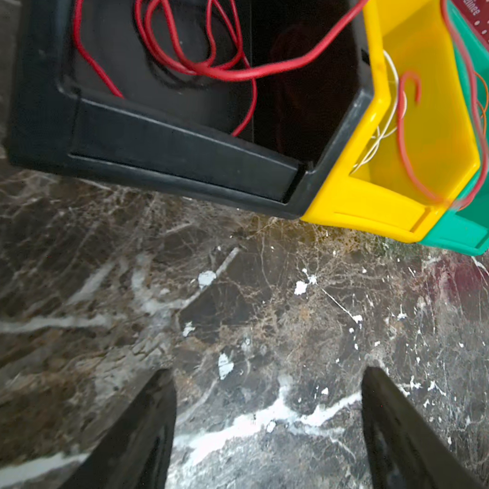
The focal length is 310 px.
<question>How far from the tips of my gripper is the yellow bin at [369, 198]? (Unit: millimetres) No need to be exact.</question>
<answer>119</answer>
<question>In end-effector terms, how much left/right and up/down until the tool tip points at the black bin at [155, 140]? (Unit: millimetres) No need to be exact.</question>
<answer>left: 39; up: 58</answer>
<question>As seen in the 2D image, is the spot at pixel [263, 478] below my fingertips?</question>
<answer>yes</answer>
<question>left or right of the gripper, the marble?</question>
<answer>left</answer>
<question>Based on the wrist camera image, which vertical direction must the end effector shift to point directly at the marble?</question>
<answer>up</answer>
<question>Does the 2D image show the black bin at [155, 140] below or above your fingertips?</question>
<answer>above</answer>
